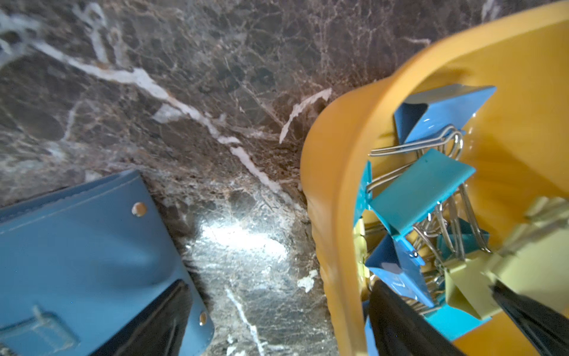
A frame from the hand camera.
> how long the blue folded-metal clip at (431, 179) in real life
Probably 53 millimetres.
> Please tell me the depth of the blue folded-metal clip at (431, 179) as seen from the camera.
117 millimetres, roughly.
